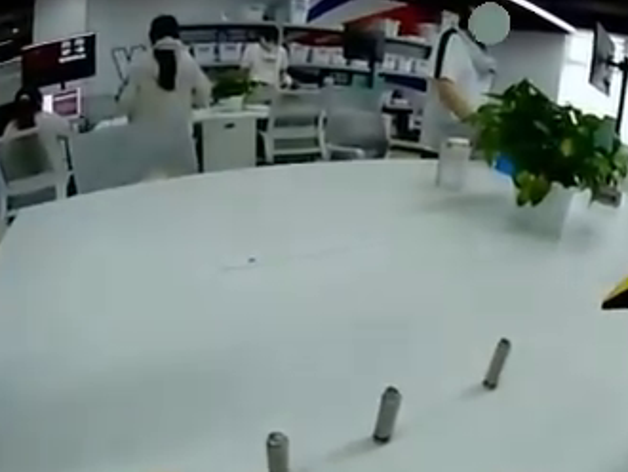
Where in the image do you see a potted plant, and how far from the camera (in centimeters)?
[552,143], 71.2 centimeters

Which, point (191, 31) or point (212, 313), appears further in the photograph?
point (191, 31)

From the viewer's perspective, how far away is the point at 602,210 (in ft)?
3.675

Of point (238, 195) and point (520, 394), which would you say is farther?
point (238, 195)

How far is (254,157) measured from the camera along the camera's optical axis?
120.58 inches

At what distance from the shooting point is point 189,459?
28.1 cm

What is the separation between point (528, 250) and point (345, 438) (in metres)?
0.590

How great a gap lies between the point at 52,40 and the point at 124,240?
301.2 cm

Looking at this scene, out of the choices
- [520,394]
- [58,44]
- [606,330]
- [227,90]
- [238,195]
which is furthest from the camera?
[227,90]

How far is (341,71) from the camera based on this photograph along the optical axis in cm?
553.7

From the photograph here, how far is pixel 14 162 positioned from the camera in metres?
1.967

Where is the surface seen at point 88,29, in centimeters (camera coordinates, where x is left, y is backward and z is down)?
(318.8, -453.1, -306.5)

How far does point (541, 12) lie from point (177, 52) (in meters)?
5.073

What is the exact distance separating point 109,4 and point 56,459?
6.154 meters

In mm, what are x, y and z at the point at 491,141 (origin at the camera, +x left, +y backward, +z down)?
(-394, -832, -226)

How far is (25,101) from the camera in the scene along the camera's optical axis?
193.4 cm

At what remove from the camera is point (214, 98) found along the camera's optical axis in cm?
357.2

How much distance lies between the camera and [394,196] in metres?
0.984
